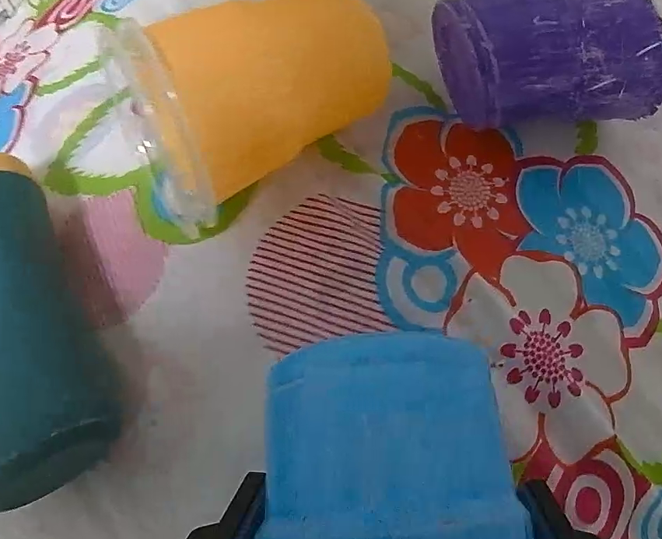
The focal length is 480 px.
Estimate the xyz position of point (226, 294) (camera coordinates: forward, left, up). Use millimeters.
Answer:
(164, 36, -8)

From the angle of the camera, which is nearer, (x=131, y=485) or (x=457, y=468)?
(x=457, y=468)

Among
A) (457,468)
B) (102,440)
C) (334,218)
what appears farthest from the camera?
(334,218)

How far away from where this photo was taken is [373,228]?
0.170 m

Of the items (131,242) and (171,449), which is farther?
(131,242)

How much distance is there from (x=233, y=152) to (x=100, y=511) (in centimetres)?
12.7

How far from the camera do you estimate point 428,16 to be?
211 mm

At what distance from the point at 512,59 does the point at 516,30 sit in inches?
0.43

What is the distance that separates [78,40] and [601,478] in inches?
12.91

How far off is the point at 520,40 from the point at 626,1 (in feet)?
0.149

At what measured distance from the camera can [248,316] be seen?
16.0 centimetres

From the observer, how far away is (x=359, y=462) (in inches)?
3.22

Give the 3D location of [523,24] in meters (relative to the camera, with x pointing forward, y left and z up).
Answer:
(0.137, -0.060, 0.086)

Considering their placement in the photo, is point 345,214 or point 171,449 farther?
point 345,214

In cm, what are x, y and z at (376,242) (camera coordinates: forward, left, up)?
(16.7, -1.6, 0.9)

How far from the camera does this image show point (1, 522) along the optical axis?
138 mm

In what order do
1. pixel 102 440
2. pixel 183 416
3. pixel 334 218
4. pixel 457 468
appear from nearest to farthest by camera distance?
pixel 457 468
pixel 102 440
pixel 183 416
pixel 334 218

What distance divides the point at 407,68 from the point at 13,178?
0.534ft

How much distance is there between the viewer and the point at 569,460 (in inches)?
5.37

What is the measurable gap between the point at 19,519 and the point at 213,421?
0.312 ft

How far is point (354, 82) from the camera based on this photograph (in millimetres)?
150

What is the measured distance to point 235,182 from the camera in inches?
5.69

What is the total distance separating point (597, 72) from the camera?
137 millimetres
